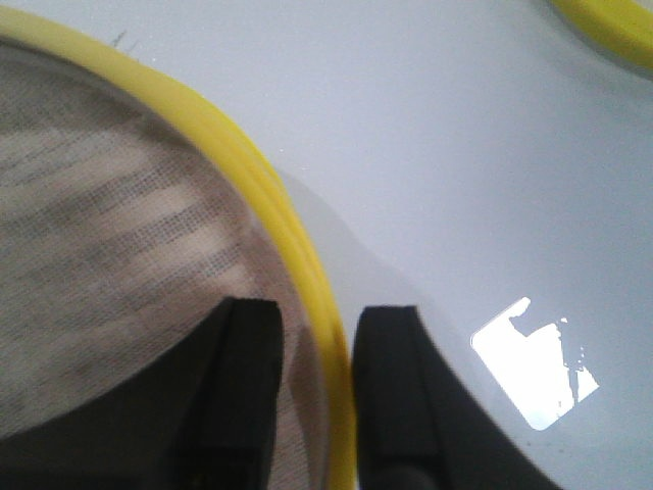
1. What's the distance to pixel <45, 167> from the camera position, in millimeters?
roughly 167 millimeters
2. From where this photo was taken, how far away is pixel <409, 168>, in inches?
roughly 9.7 inches
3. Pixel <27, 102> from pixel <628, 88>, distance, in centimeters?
roughly 26.8 centimeters
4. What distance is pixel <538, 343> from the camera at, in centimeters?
roughly 23.6 centimeters
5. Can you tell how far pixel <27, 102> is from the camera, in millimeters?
roughly 161 millimeters
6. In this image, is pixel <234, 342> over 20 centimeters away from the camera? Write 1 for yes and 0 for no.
0
